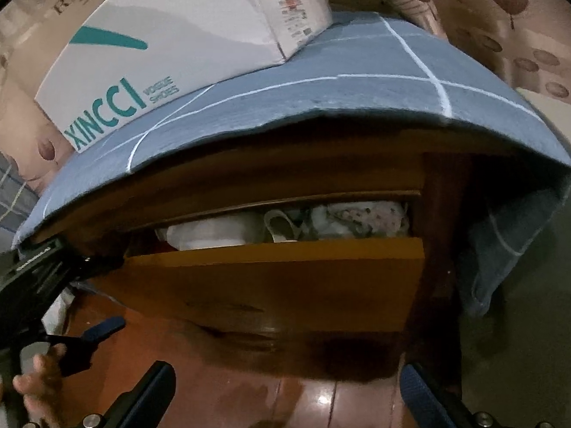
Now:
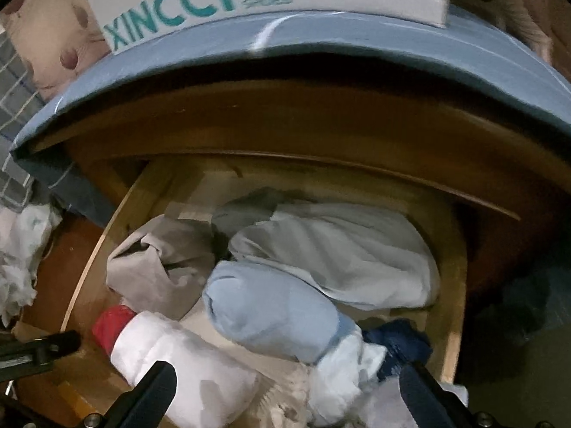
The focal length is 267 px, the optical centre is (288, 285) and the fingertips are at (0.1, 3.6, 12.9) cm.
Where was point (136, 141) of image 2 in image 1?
[112, 221]
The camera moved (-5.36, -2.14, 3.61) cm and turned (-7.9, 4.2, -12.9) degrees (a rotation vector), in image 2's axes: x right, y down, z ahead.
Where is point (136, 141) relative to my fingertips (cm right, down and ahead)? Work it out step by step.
In image 1: (112, 221)
Lens distortion: too large to triangulate
Estimated depth: about 16.5 cm
Right of the camera: about -12.2 cm
Down from the camera: about -11.6 cm
From the fingertips = (right, down, depth) - fingertips = (-12.2, -11.6, 16.5) - (0.1, 3.6, 12.9) = (-12.3, -15.2, 3.6) cm
Would the fingertips close on that exact spot? no
